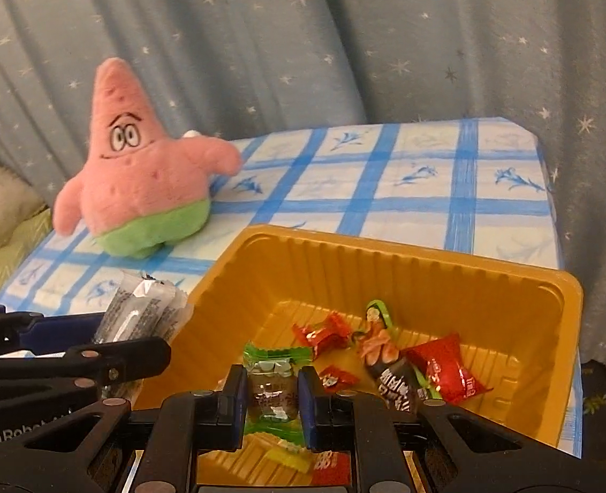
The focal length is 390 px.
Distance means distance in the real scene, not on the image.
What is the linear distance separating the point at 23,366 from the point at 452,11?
0.635 meters

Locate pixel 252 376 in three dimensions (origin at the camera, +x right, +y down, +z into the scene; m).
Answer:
(-0.017, 0.046, 0.137)

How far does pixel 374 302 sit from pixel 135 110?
0.356 metres

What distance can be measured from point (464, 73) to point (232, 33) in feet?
1.384

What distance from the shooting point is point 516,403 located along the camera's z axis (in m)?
0.220

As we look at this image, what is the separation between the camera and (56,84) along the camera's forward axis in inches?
31.83

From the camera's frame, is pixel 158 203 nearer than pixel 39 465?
No

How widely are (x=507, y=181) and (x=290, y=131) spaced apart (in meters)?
0.382

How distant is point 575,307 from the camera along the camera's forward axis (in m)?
0.194

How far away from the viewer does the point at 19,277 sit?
0.591 meters

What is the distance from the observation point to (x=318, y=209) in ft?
1.536

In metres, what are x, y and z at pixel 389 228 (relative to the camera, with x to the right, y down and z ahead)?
(0.089, -0.019, 0.403)

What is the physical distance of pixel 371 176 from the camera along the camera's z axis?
49.0 cm

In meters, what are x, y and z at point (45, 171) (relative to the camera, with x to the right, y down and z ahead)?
(-0.831, -0.263, 1.105)

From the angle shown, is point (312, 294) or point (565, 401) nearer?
point (565, 401)

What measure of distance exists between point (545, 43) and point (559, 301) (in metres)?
0.444

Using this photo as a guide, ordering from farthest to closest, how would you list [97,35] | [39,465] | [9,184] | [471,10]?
[9,184]
[97,35]
[471,10]
[39,465]

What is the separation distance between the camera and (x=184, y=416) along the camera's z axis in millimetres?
79

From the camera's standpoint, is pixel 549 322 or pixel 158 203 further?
pixel 158 203

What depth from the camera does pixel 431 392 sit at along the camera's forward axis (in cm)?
22.2

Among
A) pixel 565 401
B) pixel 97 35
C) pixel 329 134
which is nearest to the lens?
pixel 565 401

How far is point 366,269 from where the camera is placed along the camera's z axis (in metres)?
0.293

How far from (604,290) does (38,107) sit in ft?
4.859
